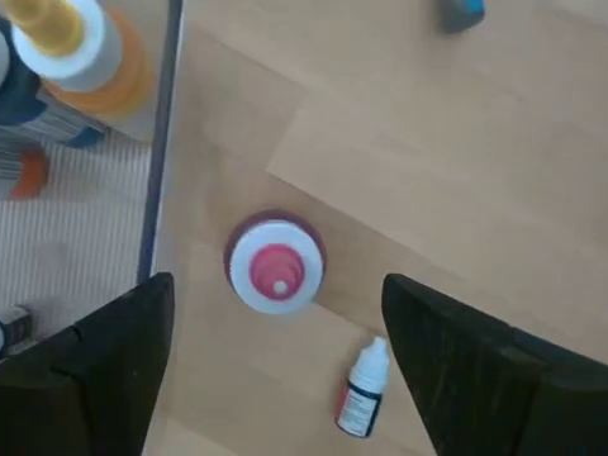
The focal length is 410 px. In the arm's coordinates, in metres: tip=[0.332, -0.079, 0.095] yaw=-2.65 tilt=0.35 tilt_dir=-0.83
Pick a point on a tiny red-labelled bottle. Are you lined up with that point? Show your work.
Tiny red-labelled bottle: pixel (362, 392)
Where the gripper would land: (286, 291)
Gap right in the image ≈ 0.038 m
Gap up in the image ≈ -0.065 m
Image right, in the arm's axes = (cos(yaw), sin(yaw)) = (cos(-2.65), sin(-2.65)) = (-0.882, -0.472)
Image up, in the arm's axes = (-sin(yaw), cos(yaw)) = (0.472, -0.882)
Move = gap right × image right + gap up × image up = 0.038 × (-0.882, -0.472) + (-0.065) × (0.472, -0.882) = (-0.064, 0.039) m
Goal = tip + move = (0.332, -0.079) + (-0.064, 0.039) = (0.268, -0.040) m
Distance to move = √((-0.064)² + 0.039²) = 0.075 m
Lined up (within 0.02 m)? 0.075 ≥ 0.02, so no
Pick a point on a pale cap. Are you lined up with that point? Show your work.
Pale cap: pixel (274, 267)
Where the gripper would land: (286, 291)
Gap right in the image ≈ -0.003 m
Gap up in the image ≈ 0.006 m
Image right, in the arm's axes = (cos(yaw), sin(yaw)) = (cos(-2.65), sin(-2.65)) = (-0.882, -0.472)
Image up, in the arm's axes = (-sin(yaw), cos(yaw)) = (0.472, -0.882)
Move = gap right × image right + gap up × image up = -0.003 × (-0.882, -0.472) + 0.006 × (0.472, -0.882) = (0.005, -0.004) m
Goal = tip + move = (0.332, -0.079) + (0.005, -0.004) = (0.337, -0.083) m
Distance to move = √(0.005² + (-0.004)²) = 0.006 m
Lined up (within 0.02 m)? 0.006 < 0.02, so yes
